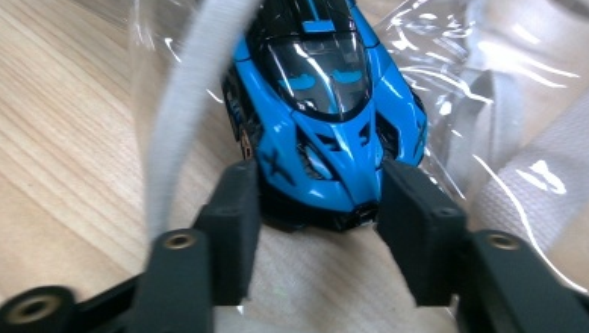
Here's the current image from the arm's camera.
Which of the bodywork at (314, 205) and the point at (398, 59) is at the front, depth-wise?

The bodywork at (314, 205), I think.

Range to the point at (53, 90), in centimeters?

12.7 centimeters or so.

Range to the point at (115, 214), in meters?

0.108 meters.

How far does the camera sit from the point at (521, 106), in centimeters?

That's 18.9 centimeters.

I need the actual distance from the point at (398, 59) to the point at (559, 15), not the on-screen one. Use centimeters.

Approximately 18.8 centimeters.

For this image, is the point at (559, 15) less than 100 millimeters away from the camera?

no

